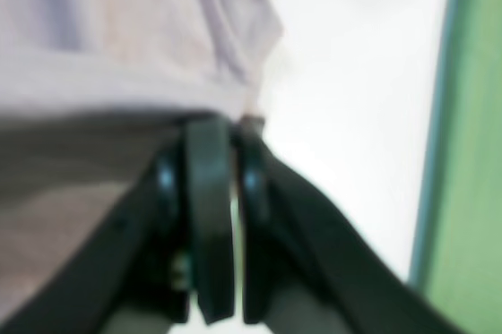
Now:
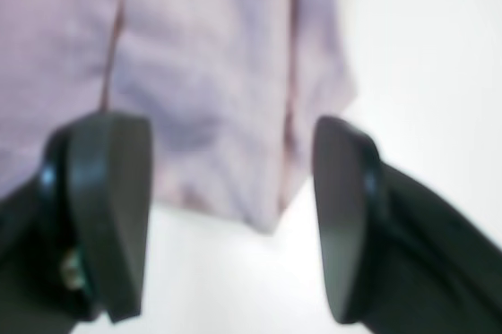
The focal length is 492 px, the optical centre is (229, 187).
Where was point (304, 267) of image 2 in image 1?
hidden
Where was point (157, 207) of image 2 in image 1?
hidden
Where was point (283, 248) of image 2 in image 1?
hidden
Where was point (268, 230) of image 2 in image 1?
hidden
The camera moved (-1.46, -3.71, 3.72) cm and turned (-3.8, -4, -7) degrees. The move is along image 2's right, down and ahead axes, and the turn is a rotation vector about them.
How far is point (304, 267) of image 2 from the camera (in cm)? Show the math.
Match in image 1: hidden, so can't triangulate
Estimated depth ~ 17.7 cm
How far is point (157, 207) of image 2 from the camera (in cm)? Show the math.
Match in image 1: hidden, so can't triangulate
Estimated depth ~ 15.6 cm
